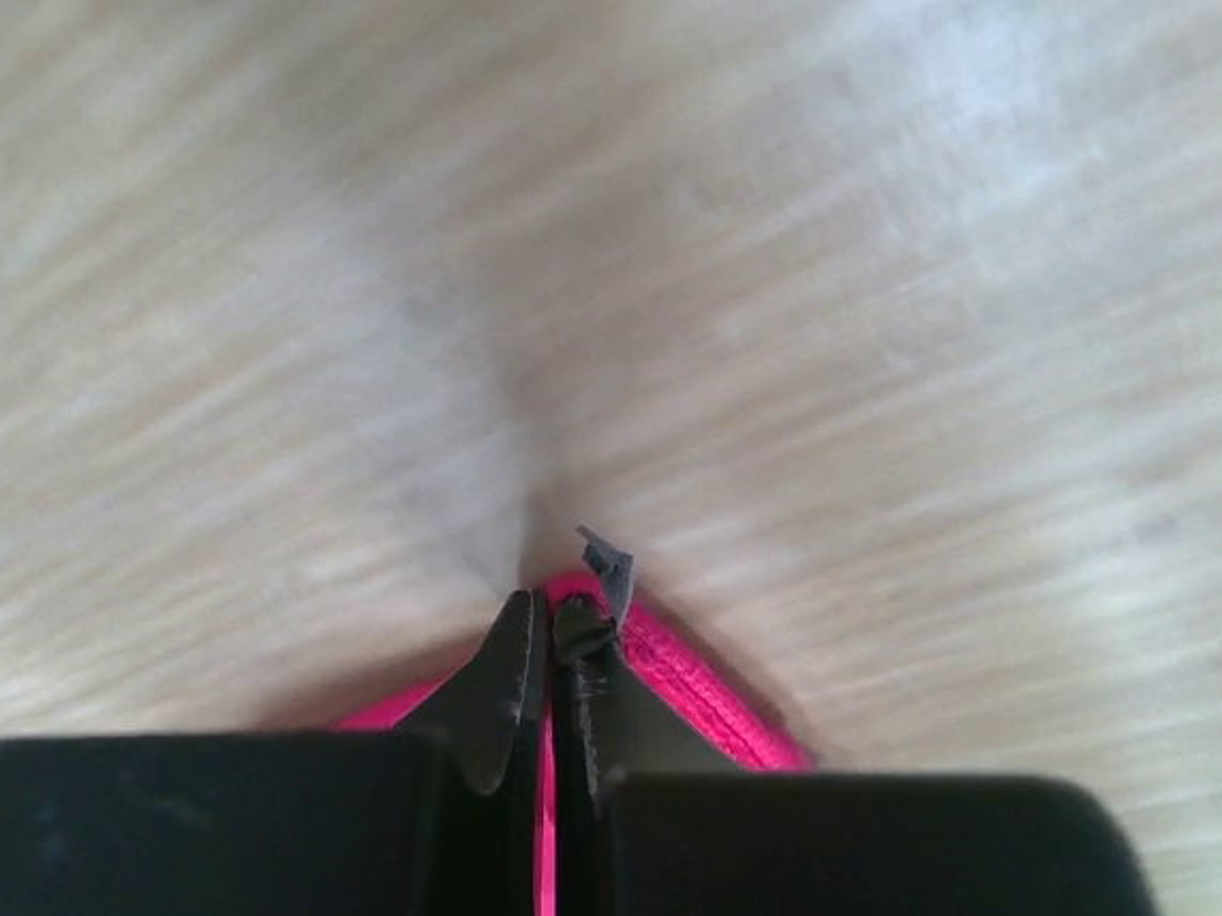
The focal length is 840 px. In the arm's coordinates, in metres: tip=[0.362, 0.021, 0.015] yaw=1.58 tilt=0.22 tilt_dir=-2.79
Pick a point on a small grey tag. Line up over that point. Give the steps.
Small grey tag: pixel (615, 566)
Going straight down, the gripper lands at: (554, 598)
Gap right in the image ~ 0.011 m
Gap up in the image ~ 0.012 m
Image right, in the arm's axes = (cos(yaw), sin(yaw)) = (cos(1.58), sin(1.58)) = (-0.009, 1.000)
Image up, in the arm's axes = (-sin(yaw), cos(yaw)) = (-1.000, -0.009)
Move = gap right * image right + gap up * image up = 0.011 * (-0.009, 1.000) + 0.012 * (-1.000, -0.009) = (-0.012, 0.011) m
New position = tip + move = (0.362, 0.021) + (-0.012, 0.011) = (0.350, 0.032) m
Distance to move = sqrt((-0.012)**2 + 0.011**2) = 0.016 m
Lined up before the move (within 0.02 m)? 0.016 < 0.02, so yes
